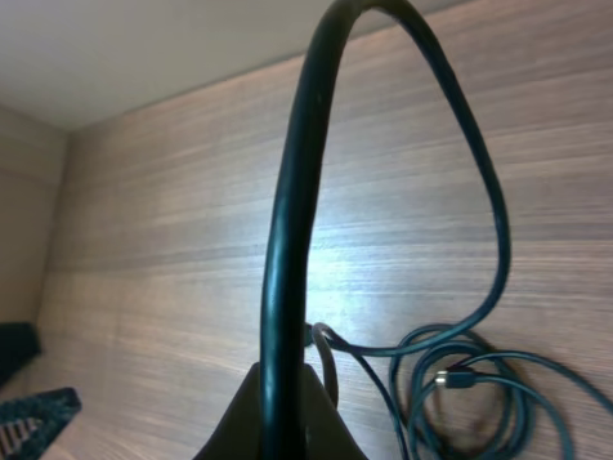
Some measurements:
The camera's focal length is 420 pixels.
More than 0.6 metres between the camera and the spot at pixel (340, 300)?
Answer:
no
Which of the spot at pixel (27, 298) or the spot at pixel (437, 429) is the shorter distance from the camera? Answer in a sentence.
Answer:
In this photo, of the spot at pixel (27, 298) and the spot at pixel (437, 429), the one closer to the camera is the spot at pixel (437, 429).
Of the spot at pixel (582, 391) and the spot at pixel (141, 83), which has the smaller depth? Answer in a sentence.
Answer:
Comparing how far the spot at pixel (582, 391) and the spot at pixel (141, 83) are from the camera, the nearer is the spot at pixel (582, 391).
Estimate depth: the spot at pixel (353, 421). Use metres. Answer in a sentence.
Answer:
The spot at pixel (353, 421) sits 0.386 metres from the camera.
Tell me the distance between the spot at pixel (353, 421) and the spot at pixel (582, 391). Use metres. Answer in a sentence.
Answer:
The Euclidean distance from the spot at pixel (353, 421) to the spot at pixel (582, 391) measures 0.184 metres.
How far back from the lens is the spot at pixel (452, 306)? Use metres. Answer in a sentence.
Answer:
The depth of the spot at pixel (452, 306) is 0.361 metres.
